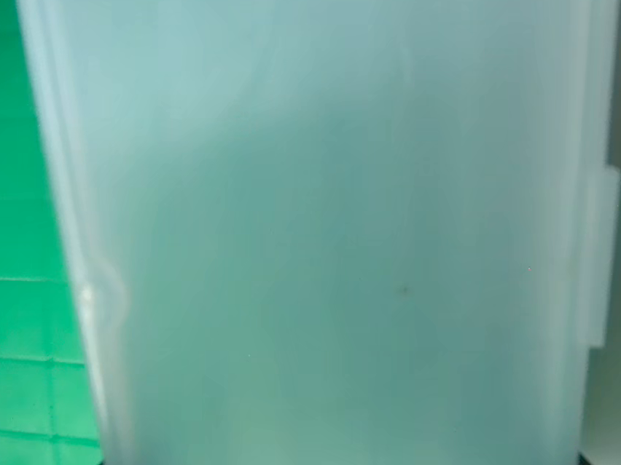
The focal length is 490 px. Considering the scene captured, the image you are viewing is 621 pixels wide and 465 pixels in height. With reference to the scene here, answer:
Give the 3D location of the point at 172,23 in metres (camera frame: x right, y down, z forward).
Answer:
(-0.017, -0.025, 0.063)

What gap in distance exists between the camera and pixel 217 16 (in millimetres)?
62

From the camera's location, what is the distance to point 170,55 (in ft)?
0.209

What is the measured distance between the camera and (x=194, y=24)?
6.3cm

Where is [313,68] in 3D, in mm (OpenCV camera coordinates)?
(1, -20, 62)

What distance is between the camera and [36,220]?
16.3 cm

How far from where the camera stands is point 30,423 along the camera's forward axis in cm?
17.5

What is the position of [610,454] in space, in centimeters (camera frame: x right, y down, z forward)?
(8.3, 5.7, 13.2)

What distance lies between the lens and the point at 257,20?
62 mm

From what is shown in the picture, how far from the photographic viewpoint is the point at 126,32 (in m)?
0.064

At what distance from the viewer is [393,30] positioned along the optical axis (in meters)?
0.061

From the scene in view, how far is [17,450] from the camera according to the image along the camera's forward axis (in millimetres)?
178
